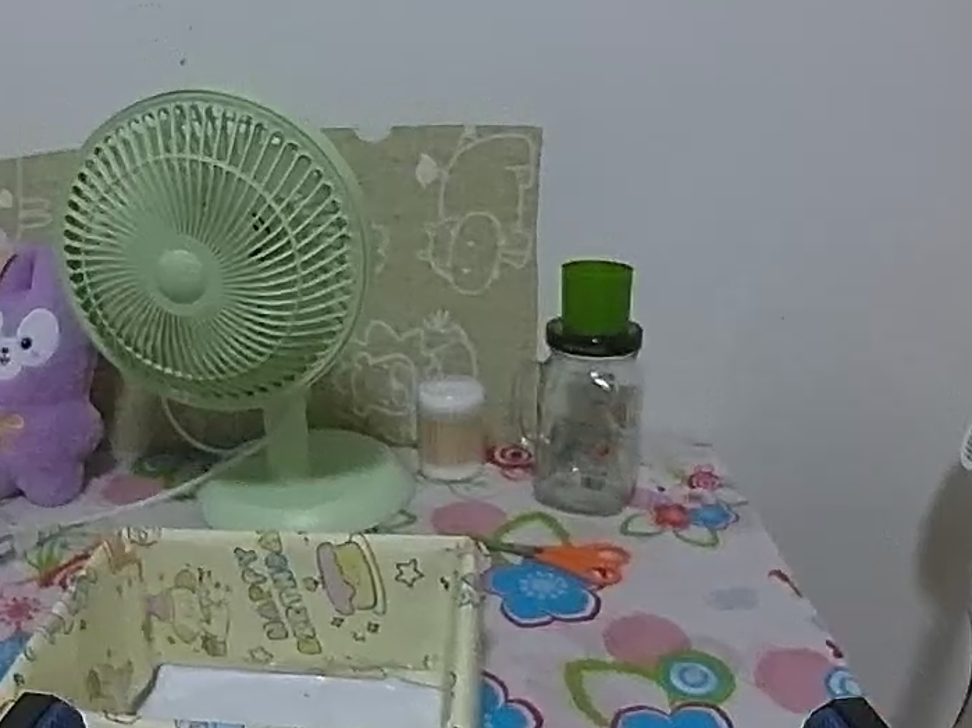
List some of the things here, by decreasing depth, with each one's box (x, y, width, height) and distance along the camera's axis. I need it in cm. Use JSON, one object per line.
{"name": "glass jar", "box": [533, 318, 108, 197], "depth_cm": 63.1}
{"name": "orange scissors", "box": [483, 539, 147, 50], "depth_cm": 58.6}
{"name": "green desk fan", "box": [61, 92, 351, 440], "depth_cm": 49.1}

